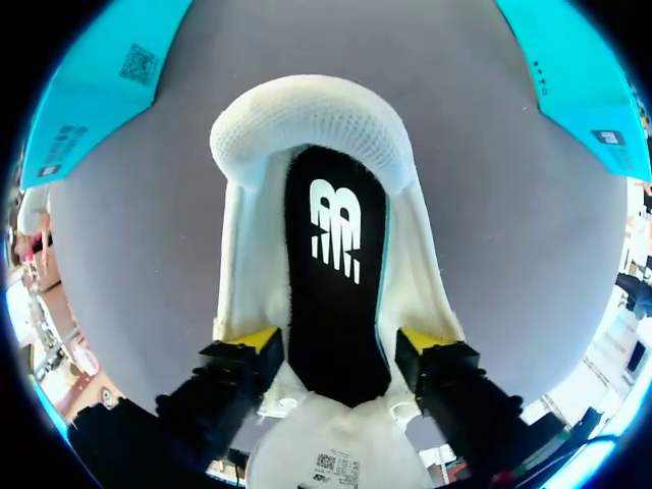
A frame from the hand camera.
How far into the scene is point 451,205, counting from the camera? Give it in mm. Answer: Roughly 151 millimetres.
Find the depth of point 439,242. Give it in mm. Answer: Roughly 160 millimetres.
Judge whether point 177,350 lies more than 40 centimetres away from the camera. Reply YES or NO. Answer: NO.
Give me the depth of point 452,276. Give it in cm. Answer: Roughly 16.9 centimetres.
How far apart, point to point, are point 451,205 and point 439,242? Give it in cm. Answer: Roughly 3.2 centimetres.
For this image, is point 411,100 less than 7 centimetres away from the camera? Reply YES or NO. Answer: NO.
